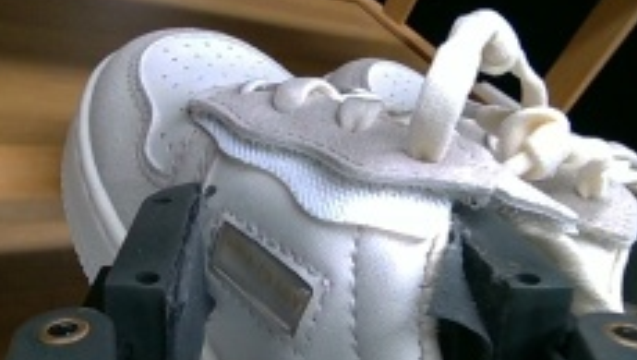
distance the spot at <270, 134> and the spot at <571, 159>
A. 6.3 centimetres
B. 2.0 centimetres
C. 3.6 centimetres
A. 6.3 centimetres
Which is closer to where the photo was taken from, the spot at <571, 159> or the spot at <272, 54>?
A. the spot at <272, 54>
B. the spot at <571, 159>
B. the spot at <571, 159>
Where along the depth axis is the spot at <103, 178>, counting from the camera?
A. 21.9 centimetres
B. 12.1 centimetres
B. 12.1 centimetres
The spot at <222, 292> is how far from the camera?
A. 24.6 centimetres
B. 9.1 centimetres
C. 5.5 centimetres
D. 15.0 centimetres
B. 9.1 centimetres
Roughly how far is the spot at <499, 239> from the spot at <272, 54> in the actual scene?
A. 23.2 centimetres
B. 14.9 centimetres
A. 23.2 centimetres
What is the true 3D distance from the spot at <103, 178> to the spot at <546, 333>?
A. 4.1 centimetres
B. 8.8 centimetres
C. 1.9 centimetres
B. 8.8 centimetres
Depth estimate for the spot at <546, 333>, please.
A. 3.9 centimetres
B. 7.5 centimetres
B. 7.5 centimetres
